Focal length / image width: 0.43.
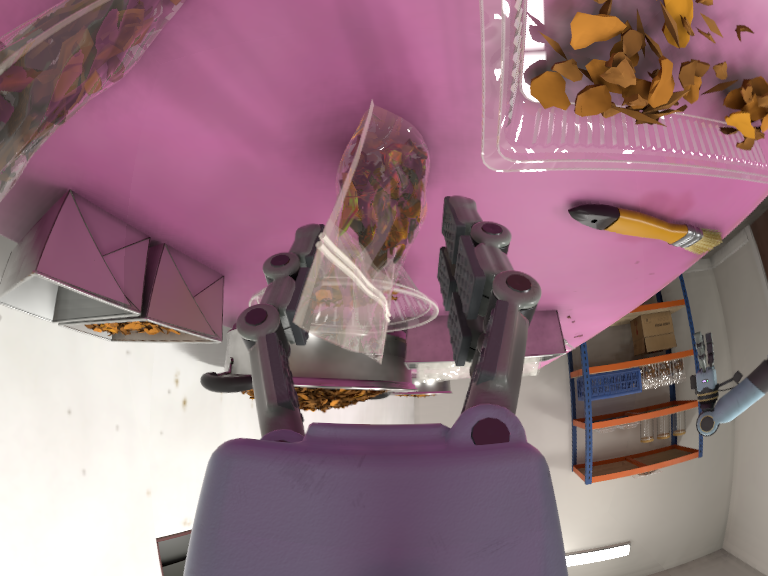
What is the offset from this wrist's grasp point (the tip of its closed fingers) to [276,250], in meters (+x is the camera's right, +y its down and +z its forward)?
(-0.089, -0.014, 0.118)

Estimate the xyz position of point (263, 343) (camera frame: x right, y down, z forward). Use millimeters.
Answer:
(-36, 16, 93)

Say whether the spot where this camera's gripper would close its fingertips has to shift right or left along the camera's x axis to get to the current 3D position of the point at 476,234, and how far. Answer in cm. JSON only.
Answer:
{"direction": "right", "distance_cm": 3.2}

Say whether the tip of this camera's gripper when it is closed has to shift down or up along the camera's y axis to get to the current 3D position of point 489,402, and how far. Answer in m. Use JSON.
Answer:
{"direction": "down", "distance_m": 0.043}

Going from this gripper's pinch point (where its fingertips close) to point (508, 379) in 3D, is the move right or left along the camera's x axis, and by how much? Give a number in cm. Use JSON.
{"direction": "right", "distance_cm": 2.8}

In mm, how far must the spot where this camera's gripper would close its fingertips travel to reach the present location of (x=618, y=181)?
155

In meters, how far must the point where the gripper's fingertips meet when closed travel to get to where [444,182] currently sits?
0.065

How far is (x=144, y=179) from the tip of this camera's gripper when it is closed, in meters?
0.156

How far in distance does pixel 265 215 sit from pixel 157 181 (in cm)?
7.7

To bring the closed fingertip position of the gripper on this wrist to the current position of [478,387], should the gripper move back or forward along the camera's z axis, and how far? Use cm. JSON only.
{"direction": "back", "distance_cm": 7.3}

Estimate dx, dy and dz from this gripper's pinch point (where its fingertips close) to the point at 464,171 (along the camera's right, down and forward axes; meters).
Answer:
(0.044, -0.046, 0.025)

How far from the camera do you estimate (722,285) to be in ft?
5.684

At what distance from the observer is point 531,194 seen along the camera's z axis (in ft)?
0.610

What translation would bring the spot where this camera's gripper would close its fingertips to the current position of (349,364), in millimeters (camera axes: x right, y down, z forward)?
(-48, 124, 307)

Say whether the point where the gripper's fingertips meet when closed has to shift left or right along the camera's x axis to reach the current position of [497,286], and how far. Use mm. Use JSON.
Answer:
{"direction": "right", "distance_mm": 32}

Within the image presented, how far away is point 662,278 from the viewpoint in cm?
32.0

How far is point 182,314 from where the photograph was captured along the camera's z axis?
9.80 inches

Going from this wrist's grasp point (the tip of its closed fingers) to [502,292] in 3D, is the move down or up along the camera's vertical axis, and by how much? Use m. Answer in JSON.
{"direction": "down", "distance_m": 0.018}

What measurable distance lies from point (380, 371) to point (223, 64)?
1.434 ft

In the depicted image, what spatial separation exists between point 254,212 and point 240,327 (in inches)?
5.23
